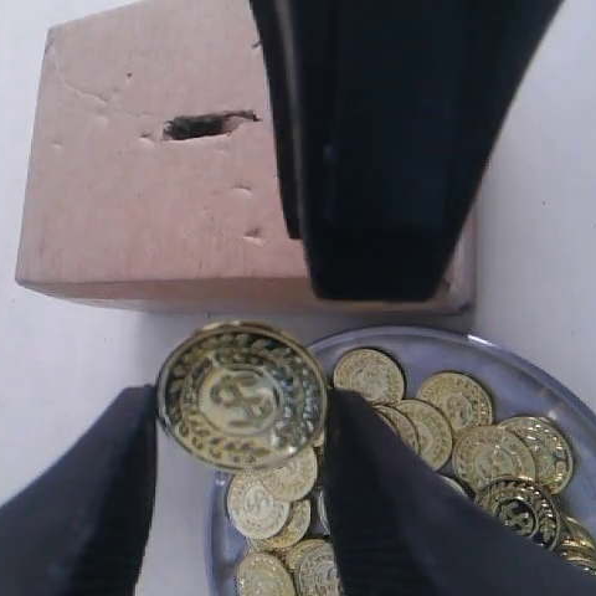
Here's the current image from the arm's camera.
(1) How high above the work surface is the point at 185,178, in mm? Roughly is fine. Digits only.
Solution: 106
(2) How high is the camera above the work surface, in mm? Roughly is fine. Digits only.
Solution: 304
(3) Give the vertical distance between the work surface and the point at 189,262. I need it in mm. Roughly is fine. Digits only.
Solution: 106
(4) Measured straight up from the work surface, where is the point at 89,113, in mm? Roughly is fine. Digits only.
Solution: 105
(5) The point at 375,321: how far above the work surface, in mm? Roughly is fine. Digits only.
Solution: 0
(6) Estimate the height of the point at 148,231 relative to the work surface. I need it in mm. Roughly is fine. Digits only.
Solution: 106
